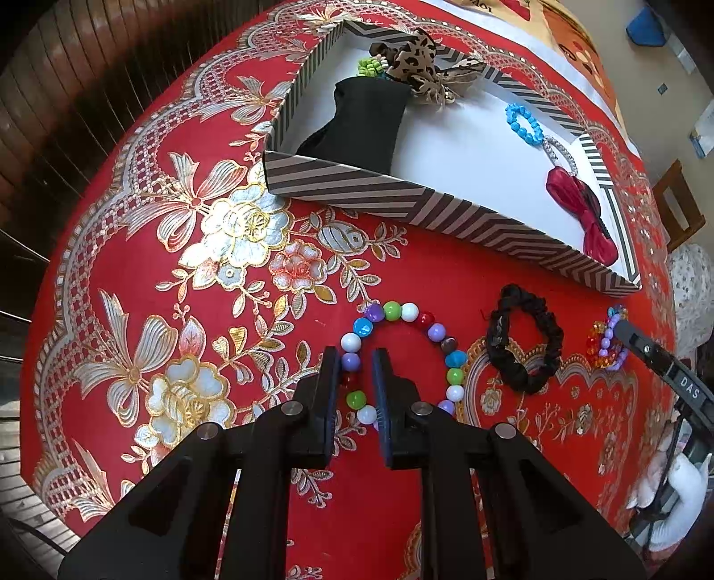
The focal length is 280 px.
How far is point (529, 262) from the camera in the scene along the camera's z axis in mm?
168

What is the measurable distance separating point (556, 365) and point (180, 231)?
24.5 centimetres

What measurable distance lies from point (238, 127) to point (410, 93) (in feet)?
0.416

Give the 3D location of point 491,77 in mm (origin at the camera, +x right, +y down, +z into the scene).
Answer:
(155, -242, 210)

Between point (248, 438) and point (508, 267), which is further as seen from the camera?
point (508, 267)

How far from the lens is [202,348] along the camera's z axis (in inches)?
4.77

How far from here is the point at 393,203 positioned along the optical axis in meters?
0.135

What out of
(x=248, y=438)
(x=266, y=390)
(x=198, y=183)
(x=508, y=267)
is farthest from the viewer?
(x=508, y=267)

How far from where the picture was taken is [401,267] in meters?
0.150

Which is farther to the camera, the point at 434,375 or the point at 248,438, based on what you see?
the point at 434,375

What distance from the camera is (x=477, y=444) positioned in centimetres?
6.4

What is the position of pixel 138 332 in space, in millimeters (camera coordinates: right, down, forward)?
(-117, 22, 115)

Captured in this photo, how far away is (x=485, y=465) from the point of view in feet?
0.203

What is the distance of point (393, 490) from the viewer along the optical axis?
11.8 cm

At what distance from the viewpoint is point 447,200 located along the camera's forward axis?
0.123m

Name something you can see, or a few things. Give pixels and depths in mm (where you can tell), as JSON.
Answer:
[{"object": "black scrunchie", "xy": [522, 345], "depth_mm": 152}, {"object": "leopard bow", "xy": [415, 58]}, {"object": "multicoloured bead bracelet", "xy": [404, 352]}, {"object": "black pouch", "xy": [361, 127], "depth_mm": 133}, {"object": "chair", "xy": [678, 209]}]

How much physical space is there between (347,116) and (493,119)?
0.183m

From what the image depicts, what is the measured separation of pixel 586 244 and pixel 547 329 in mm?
115
